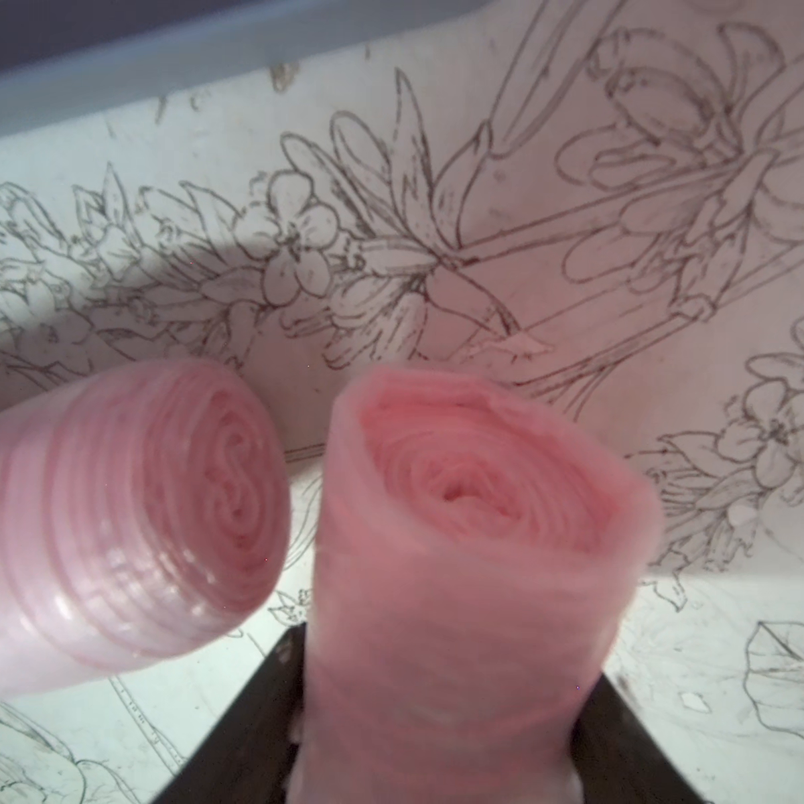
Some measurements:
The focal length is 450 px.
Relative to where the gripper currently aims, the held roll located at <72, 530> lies 5.0 cm to the left and 4.4 cm up.
